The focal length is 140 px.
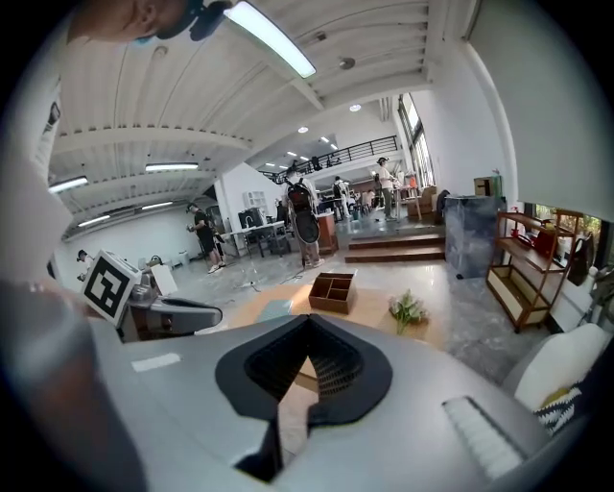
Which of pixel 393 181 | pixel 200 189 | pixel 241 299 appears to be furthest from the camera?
pixel 200 189

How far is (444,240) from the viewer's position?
1.617 metres

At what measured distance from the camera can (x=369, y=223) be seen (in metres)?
3.348

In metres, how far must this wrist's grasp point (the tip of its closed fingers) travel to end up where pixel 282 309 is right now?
0.658

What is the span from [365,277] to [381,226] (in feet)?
5.299

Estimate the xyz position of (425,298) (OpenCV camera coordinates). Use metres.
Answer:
(1.003, 0.475, 1.011)

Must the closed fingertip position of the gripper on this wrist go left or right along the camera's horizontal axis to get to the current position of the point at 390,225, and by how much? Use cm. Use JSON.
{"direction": "right", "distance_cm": 165.6}

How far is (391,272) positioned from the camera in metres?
1.575

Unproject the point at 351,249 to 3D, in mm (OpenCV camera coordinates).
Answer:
(709, 98, 2391)

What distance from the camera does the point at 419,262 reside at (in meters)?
1.580

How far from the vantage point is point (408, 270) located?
1511 mm

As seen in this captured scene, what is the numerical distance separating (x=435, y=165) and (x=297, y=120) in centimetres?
298.2

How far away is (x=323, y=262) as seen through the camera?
7.729ft

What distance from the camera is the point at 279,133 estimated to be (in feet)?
8.256

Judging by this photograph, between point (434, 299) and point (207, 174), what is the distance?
5375 millimetres

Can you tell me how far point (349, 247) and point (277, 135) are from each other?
8.773ft

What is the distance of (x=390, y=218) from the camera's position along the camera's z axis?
3.173 meters

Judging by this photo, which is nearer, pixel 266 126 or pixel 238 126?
pixel 238 126

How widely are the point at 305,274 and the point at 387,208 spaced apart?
8.204 ft

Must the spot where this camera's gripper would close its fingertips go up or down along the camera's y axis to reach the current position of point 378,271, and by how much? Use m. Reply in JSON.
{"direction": "down", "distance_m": 0.294}

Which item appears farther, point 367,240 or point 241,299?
point 367,240

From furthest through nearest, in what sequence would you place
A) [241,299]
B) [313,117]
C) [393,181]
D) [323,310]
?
[393,181], [313,117], [241,299], [323,310]

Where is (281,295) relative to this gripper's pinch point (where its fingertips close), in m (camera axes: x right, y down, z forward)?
(-0.162, 0.259, 0.725)

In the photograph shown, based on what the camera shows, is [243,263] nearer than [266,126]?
No

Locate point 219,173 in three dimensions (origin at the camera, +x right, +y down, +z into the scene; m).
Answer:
(-2.711, -2.099, 3.665)

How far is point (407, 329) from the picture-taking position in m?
0.408

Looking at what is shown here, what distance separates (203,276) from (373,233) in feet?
12.595
